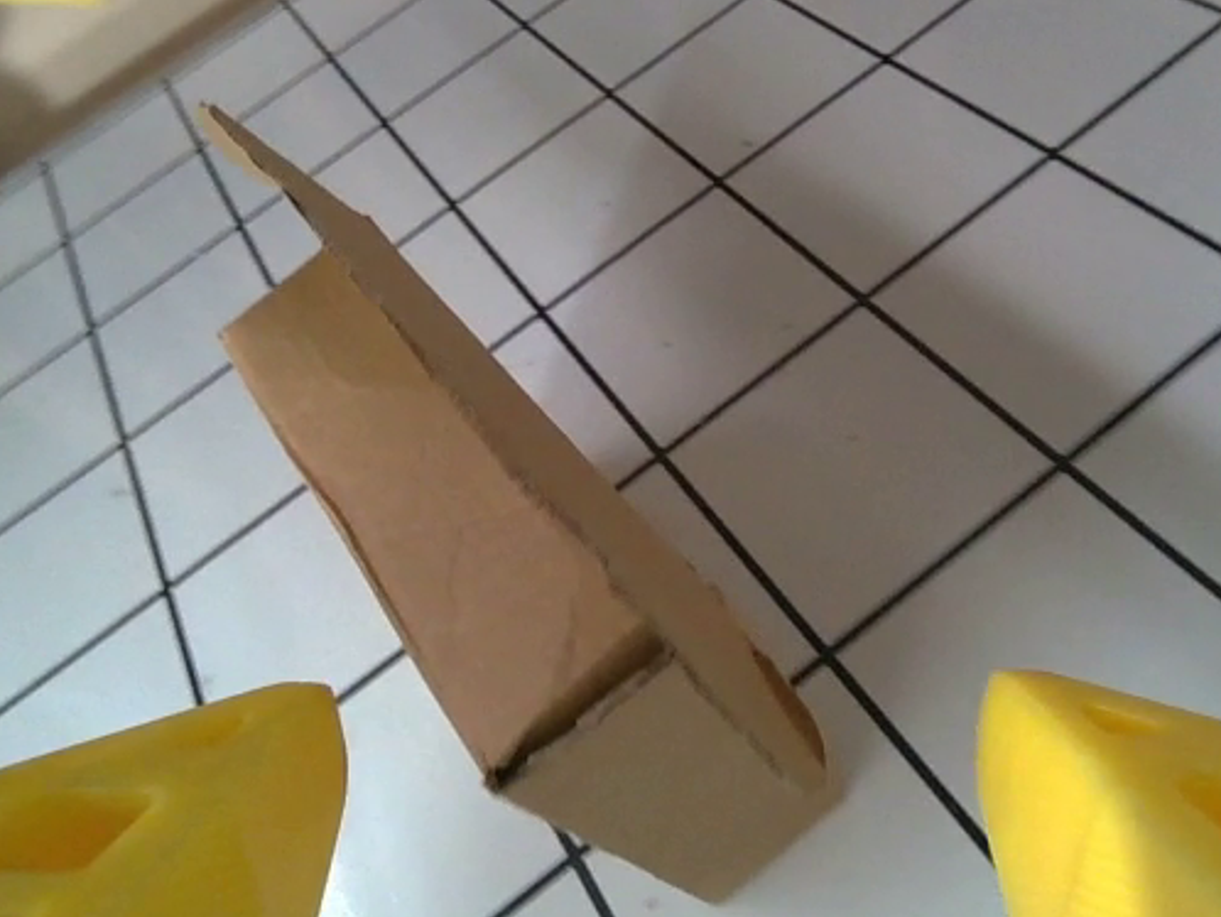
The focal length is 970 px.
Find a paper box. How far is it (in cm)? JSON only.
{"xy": [491, 560], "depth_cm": 18.3}
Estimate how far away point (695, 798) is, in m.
0.211
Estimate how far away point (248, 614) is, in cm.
39.1
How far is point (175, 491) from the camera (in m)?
0.444
